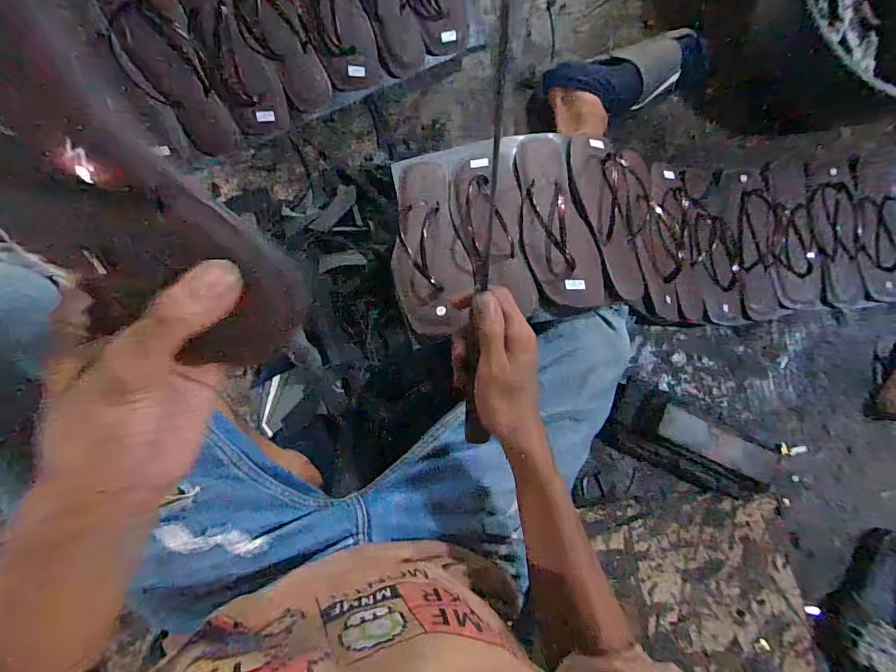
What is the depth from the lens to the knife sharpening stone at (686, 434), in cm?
74.7
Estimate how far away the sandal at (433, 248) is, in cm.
58.0
